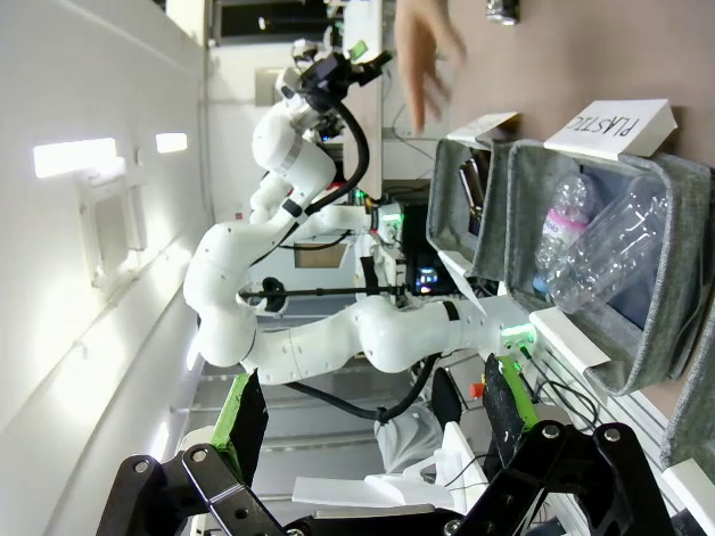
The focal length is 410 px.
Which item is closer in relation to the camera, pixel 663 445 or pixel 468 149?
pixel 663 445

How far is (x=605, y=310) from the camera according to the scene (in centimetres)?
45.4

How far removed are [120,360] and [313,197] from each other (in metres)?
2.42

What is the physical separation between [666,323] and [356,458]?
360.5 centimetres

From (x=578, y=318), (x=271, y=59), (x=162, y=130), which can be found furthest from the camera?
(x=271, y=59)

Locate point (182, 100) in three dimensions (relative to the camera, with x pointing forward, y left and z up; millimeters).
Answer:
(4232, 2004, 1934)

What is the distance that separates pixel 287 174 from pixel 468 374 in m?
2.00

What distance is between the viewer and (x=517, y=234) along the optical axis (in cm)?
54.6

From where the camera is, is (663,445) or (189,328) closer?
(663,445)

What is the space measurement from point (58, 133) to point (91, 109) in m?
0.49

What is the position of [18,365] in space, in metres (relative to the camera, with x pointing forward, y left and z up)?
(1.471, 1.620, -0.457)

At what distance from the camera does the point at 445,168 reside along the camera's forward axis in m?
0.83

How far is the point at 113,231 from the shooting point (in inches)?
103.71

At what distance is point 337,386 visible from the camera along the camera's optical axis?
14.854 ft

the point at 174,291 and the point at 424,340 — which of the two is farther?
the point at 174,291

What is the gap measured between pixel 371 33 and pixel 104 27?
7.072ft

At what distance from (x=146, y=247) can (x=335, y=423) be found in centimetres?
241.2

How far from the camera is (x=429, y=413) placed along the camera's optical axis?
8.929 feet

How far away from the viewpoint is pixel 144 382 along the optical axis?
2.92 meters

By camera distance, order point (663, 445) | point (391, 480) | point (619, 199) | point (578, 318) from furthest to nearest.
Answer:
point (391, 480), point (578, 318), point (619, 199), point (663, 445)

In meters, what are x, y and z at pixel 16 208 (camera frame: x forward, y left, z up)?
(1.560, 1.702, 0.308)

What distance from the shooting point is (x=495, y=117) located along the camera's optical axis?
0.68 meters

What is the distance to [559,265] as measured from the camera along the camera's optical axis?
497 mm
